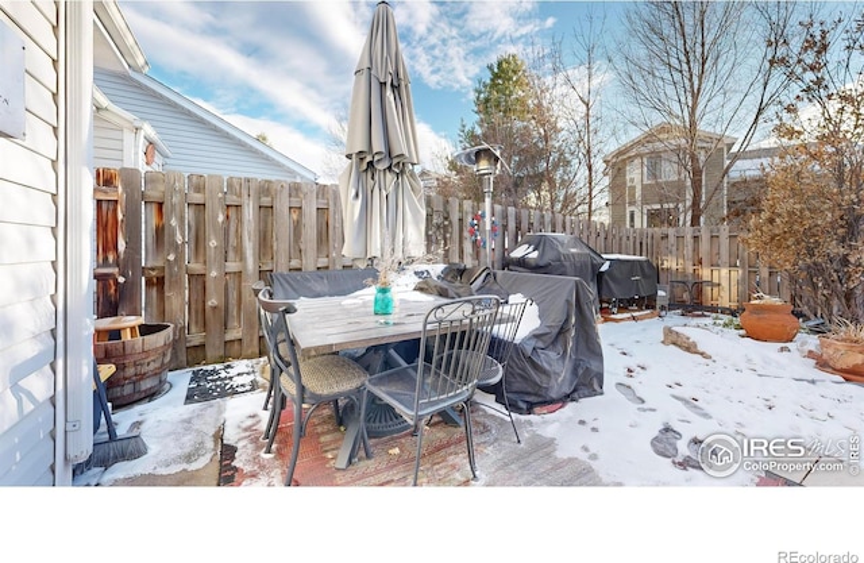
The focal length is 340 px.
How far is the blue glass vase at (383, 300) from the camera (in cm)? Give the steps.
Edge pixels: (383, 285), (383, 315)
Physical span: about 20.5 cm
Apparent span = 315 - 285 = 30 px
Depth = focal length * physical span / apparent span = 340 * 20.5 / 30 = 232.3 cm
